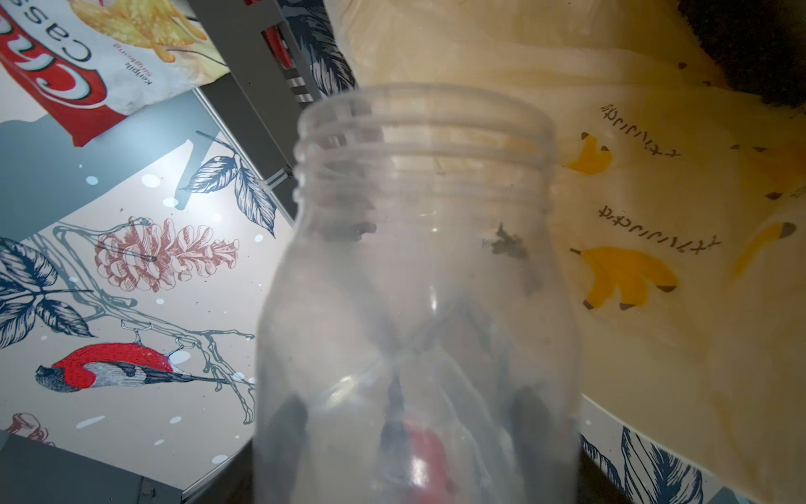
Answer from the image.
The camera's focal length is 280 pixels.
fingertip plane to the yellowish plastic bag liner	113 millimetres
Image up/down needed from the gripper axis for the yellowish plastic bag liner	up
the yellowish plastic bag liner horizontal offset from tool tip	right 187 millimetres
